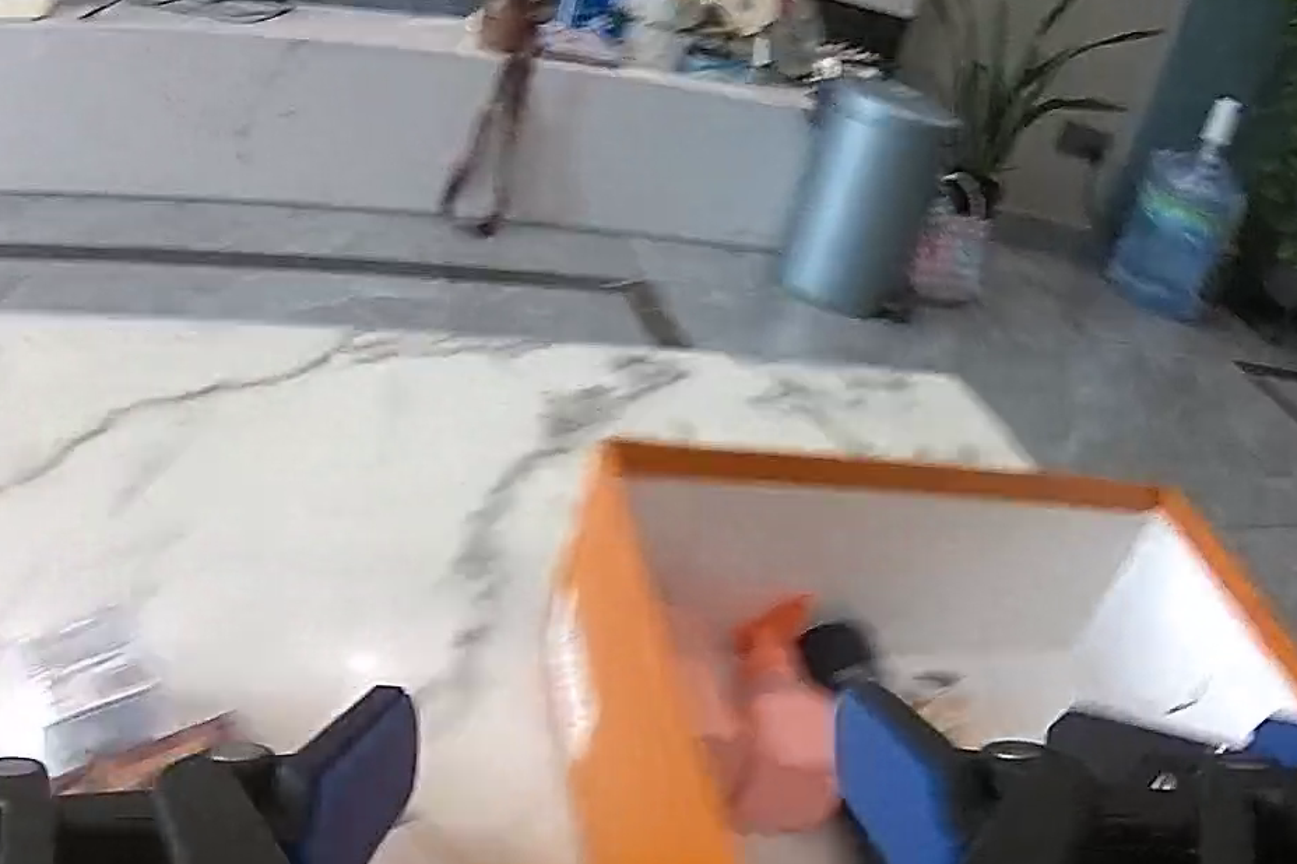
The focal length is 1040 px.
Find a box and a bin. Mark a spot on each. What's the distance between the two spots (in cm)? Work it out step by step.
Box: at (1060, 593), depth ~ 50.2 cm
Bin: at (882, 139), depth ~ 175.0 cm
Offset in the image plane ~ 67.3 cm
Depth offset = 175.0 - 50.2 = 124.8 cm
Total distance = sqrt(offset in the image plane**2 + depth offset**2) = sqrt(67.3**2 + 124.8**2) = 141.8 cm
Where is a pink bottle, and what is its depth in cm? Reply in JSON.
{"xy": [788, 789], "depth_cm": 38.3}
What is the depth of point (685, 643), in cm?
40.8
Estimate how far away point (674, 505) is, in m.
0.414
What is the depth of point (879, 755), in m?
0.121
